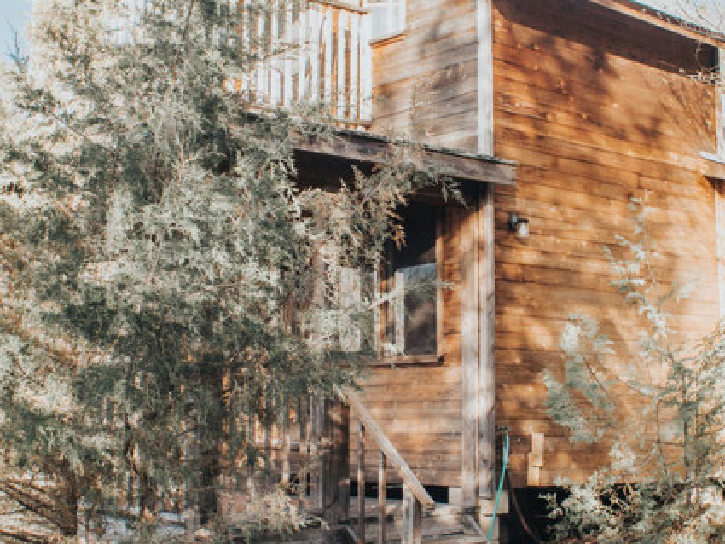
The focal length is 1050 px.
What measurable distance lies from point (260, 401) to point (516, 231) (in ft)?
14.5

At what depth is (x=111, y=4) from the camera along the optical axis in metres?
6.83

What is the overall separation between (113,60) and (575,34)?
19.8 feet

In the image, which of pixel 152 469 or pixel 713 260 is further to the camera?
pixel 713 260

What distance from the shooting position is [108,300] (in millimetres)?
5773

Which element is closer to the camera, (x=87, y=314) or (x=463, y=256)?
(x=87, y=314)

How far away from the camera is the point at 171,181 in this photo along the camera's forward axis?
606cm

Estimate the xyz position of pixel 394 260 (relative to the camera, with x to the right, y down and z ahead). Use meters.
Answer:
(0.33, -0.12, 10.64)

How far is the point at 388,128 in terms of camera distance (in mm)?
10723

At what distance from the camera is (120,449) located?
236 inches

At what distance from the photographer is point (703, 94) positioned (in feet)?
40.5

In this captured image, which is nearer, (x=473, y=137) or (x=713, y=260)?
(x=473, y=137)

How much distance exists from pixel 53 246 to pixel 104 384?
87 cm

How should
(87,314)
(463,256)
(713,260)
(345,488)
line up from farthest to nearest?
(713,260), (463,256), (345,488), (87,314)

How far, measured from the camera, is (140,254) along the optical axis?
19.1 feet

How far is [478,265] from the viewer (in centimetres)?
959

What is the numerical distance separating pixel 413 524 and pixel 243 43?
361 cm

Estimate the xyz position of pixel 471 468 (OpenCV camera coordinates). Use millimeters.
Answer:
(987, 1769, 9417)

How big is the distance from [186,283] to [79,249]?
0.73 meters

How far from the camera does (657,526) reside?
841 centimetres

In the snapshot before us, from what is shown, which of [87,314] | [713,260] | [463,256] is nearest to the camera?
[87,314]

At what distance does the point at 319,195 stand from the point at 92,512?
2361mm

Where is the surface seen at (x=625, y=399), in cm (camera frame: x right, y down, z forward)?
(274, 134, 1080)
